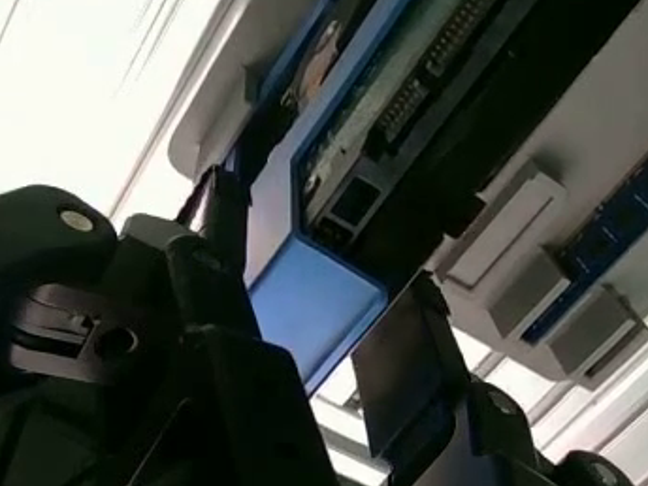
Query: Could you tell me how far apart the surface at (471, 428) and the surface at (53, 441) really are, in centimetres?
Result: About 137.8 cm.
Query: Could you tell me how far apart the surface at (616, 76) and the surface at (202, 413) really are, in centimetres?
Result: About 23.8 cm.
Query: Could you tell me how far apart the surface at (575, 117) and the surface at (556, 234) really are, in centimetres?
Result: About 4.8 cm.
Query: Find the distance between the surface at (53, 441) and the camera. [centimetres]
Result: About 134.1 cm.
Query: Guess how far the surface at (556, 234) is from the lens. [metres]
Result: About 0.305 m.
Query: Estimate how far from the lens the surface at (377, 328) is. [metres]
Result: About 0.158 m.
